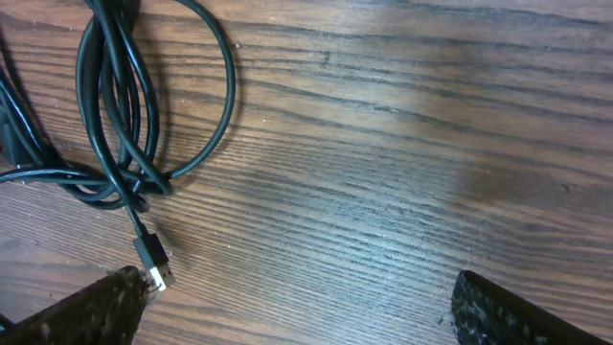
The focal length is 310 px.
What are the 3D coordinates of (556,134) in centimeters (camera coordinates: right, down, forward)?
(8.1, -1.2, 9.9)

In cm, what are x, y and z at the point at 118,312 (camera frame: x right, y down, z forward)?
(-4.7, 3.6, 7.9)

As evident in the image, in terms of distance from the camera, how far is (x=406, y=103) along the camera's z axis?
11.0cm

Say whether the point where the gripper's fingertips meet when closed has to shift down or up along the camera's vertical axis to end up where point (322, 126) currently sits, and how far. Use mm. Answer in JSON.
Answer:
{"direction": "up", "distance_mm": 52}

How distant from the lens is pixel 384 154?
0.12 meters

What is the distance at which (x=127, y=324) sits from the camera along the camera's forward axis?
8.4cm

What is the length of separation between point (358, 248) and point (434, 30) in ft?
0.30

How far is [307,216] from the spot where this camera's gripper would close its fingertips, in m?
0.05

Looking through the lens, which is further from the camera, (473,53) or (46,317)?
(473,53)

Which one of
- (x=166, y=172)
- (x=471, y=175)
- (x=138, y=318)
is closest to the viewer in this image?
(x=138, y=318)

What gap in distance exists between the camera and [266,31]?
11.8 centimetres

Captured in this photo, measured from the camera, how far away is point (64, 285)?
235 millimetres

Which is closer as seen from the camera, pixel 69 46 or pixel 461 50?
pixel 461 50

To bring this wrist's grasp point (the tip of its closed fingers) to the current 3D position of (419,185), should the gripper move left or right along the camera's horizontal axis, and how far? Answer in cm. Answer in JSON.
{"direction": "right", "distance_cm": 4.4}

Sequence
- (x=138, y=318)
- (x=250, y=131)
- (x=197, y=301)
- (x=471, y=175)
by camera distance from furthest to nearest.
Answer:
(x=197, y=301) → (x=250, y=131) → (x=471, y=175) → (x=138, y=318)

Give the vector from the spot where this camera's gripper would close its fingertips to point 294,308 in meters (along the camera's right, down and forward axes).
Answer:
(-0.005, 0.037, 0.068)

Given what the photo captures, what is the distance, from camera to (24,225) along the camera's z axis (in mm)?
224

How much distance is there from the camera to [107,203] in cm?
17.7

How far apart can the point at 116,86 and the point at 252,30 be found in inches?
2.84

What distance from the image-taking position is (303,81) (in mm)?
120

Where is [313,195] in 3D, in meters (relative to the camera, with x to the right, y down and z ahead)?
(0.004, 0.011, 0.136)

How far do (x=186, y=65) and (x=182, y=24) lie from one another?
0.02 m

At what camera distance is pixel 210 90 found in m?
0.14

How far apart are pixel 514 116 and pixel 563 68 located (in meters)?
0.02

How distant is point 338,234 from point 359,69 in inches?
2.76

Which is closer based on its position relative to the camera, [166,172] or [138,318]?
[138,318]

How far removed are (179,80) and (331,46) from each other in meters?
0.07
